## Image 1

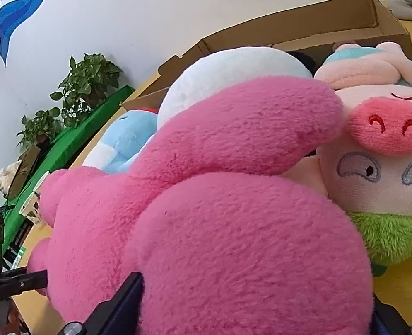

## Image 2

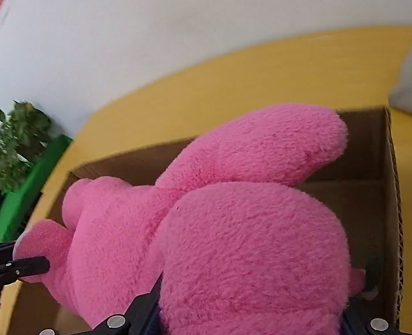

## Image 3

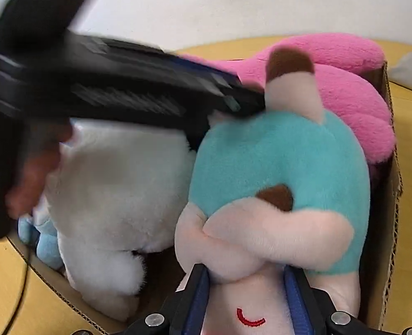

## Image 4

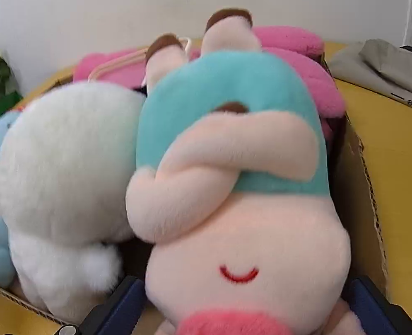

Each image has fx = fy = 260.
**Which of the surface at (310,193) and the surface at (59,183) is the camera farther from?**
It would be the surface at (59,183).

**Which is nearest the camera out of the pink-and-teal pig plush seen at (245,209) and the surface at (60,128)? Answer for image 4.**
Should be the pink-and-teal pig plush seen at (245,209).

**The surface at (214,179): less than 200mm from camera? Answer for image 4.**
Yes

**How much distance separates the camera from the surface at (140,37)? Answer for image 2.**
I'd say 622mm.

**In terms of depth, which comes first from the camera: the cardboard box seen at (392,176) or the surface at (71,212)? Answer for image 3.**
The closer one is the cardboard box seen at (392,176).

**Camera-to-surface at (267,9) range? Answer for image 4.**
About 618mm.

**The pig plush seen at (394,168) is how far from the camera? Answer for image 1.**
It's roughly 98mm from the lens.

